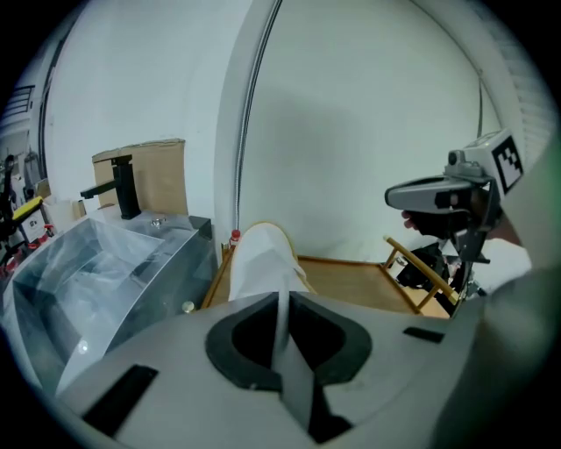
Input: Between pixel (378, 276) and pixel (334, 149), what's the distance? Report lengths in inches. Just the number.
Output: 21.3
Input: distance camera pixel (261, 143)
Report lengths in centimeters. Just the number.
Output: 42.8
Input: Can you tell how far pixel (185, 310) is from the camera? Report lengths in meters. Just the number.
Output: 0.203
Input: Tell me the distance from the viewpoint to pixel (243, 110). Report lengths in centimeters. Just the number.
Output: 35.5
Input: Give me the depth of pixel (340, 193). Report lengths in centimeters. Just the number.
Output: 53.6
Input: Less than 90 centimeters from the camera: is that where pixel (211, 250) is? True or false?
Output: true
